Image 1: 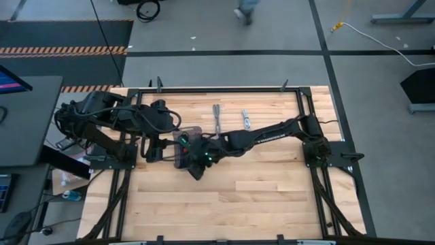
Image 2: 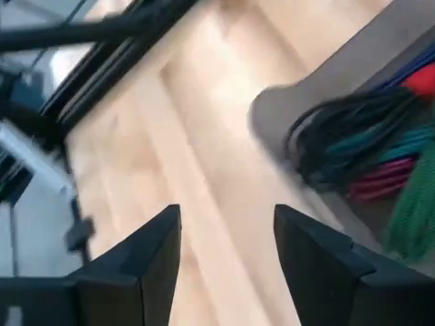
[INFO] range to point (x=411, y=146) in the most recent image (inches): 7.3
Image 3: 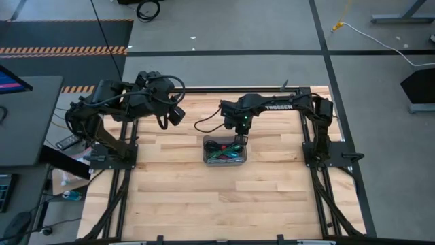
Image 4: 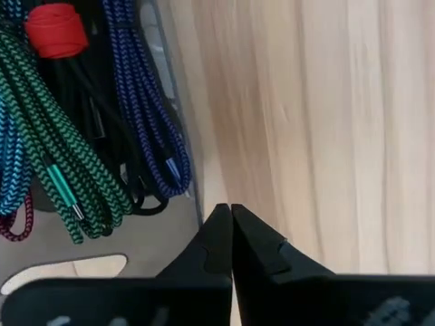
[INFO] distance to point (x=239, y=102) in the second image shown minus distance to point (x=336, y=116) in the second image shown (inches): 4.0
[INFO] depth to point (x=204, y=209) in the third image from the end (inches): 11.8
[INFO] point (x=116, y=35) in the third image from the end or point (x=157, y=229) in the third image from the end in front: point (x=157, y=229) in the third image from the end
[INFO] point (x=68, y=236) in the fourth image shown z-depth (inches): 7.5
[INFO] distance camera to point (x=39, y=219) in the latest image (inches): 7.4
